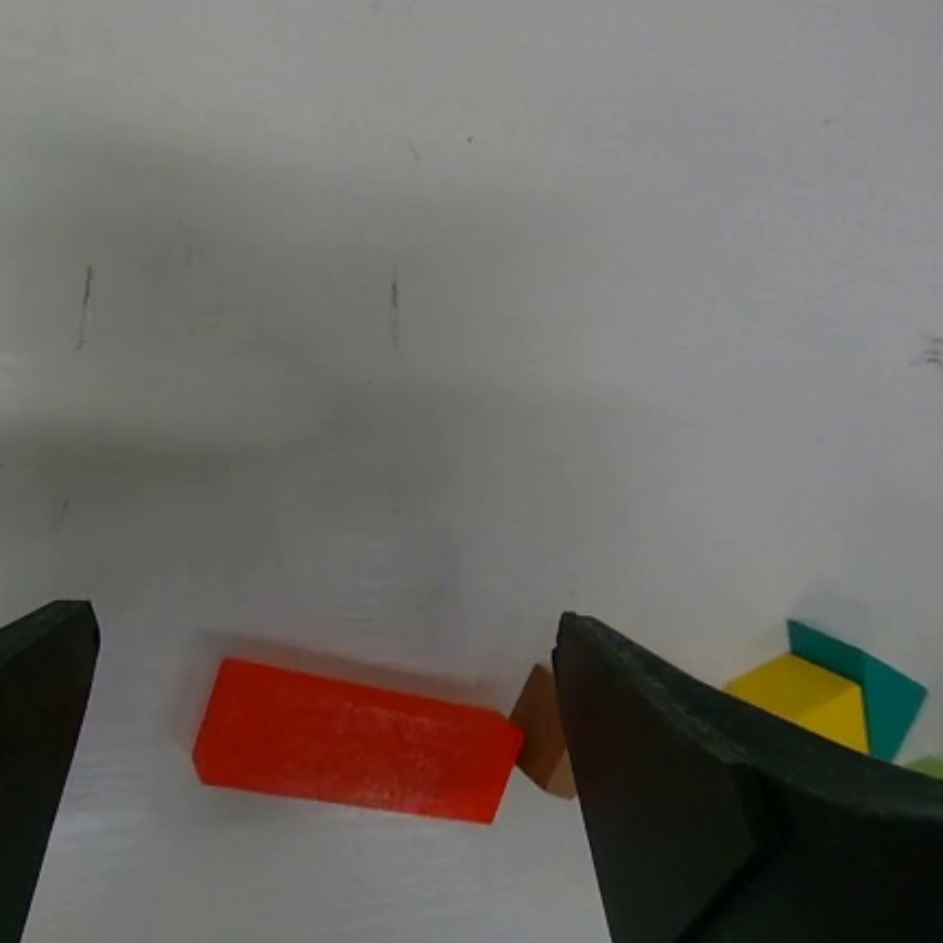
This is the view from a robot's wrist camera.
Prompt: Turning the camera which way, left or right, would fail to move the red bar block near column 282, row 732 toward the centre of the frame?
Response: Right.

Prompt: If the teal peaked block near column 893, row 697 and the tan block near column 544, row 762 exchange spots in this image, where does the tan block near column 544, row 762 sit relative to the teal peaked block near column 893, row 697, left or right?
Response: Right.

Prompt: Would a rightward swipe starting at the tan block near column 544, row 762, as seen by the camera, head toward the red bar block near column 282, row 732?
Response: No.

